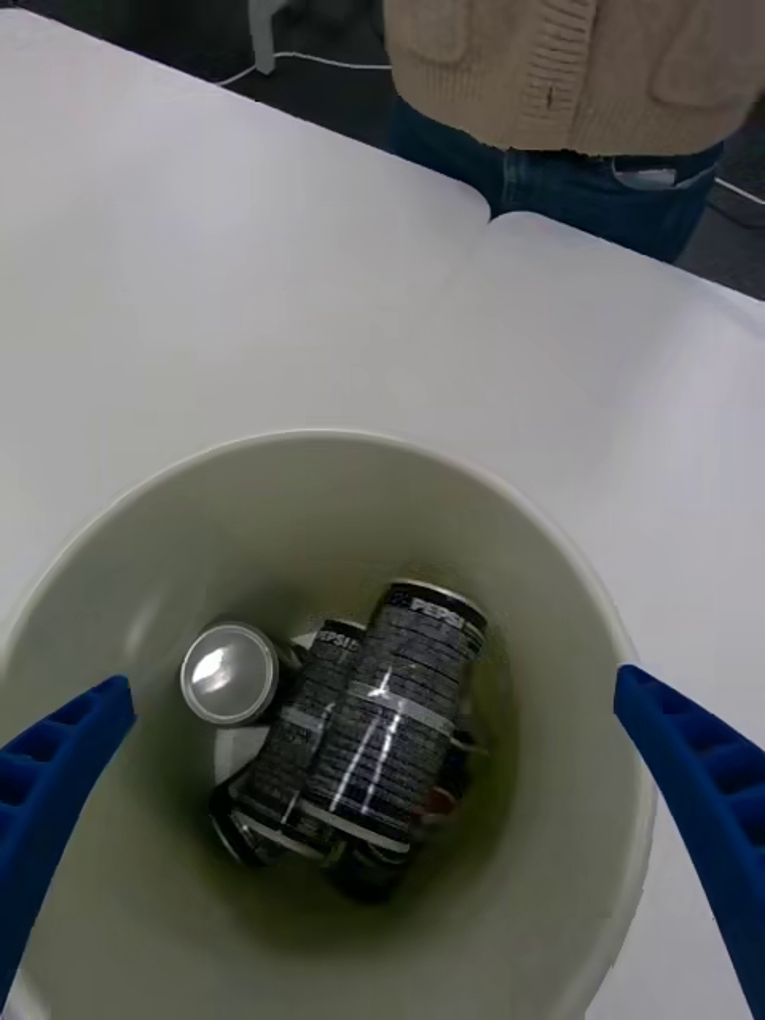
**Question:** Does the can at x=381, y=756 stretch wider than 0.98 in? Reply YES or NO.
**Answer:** YES

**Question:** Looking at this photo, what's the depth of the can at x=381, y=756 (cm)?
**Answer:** Approximately 25.7 cm.

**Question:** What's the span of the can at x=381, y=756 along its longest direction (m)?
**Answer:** Roughly 0.108 m at its longest.

